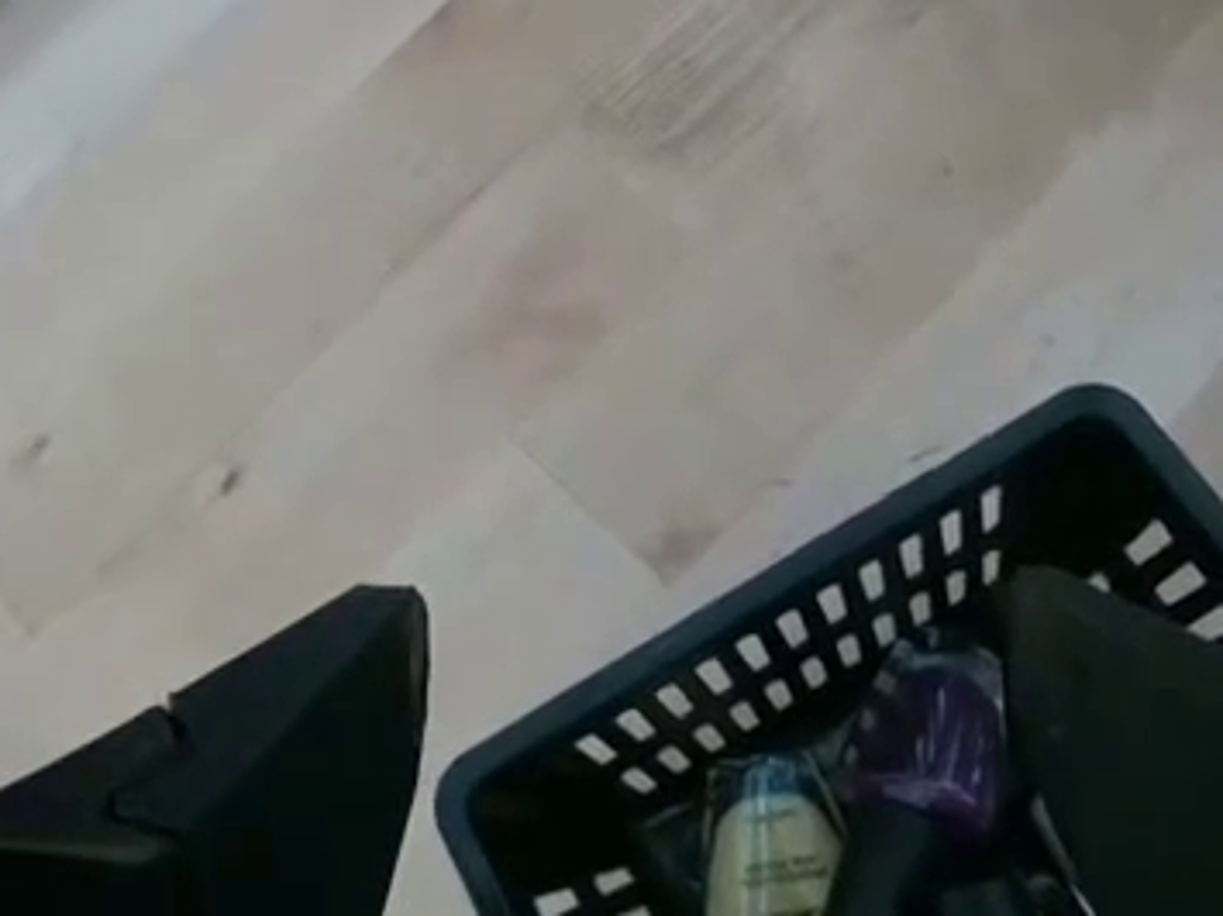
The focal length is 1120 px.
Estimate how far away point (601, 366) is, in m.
0.230
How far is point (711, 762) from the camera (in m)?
0.190
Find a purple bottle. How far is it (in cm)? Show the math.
Position in the image: (928, 735)
Opposite edges: (919, 649), (919, 810)
Size in pixels = 810 − 649 = 161 px
Physical size ≈ 2.6 cm
Distance = focal length × physical size / size in pixels = 1120 × 2.6 / 161 = 18.1 cm
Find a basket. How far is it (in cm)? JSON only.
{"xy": [949, 656], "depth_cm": 17.9}
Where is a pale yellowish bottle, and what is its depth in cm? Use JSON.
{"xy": [766, 855], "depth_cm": 17.7}
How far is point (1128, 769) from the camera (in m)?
0.085
